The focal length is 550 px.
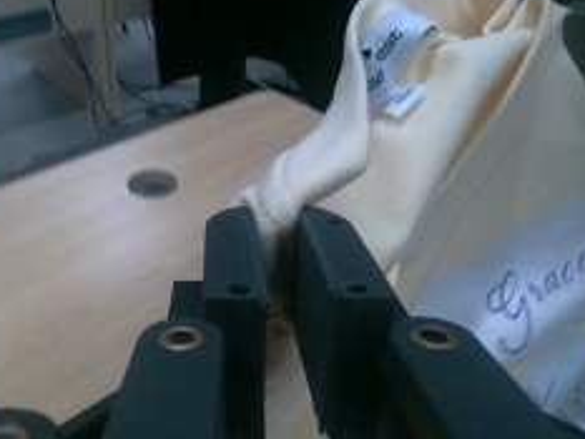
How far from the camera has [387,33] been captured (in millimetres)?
158

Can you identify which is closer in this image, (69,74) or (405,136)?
(405,136)

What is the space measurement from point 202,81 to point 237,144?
109.8cm

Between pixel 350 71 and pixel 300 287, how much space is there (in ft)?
0.21

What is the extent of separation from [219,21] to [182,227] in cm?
117.1

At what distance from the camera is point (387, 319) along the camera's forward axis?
7.5cm

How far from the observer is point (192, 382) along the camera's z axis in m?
0.06

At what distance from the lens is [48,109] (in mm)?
1702

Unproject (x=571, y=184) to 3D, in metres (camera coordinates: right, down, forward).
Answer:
(0.093, -0.012, 0.198)

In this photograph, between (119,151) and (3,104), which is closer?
(119,151)

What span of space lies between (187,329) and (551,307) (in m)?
0.17

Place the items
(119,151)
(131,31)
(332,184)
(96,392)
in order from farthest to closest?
(131,31)
(119,151)
(96,392)
(332,184)

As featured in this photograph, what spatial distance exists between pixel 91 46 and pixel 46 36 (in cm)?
15.2

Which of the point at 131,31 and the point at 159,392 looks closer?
the point at 159,392

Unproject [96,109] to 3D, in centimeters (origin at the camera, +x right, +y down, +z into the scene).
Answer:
(-62.9, -35.5, 168.1)

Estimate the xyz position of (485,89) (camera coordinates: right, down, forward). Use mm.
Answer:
(44, -30, 132)

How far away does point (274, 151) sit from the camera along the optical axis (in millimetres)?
595

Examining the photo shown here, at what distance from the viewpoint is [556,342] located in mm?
208

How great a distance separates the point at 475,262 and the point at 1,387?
295 mm

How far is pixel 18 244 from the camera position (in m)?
0.43

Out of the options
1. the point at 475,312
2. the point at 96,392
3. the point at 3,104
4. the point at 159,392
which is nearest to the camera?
the point at 159,392

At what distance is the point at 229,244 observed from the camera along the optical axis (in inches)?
3.58

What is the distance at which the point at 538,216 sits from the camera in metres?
0.19
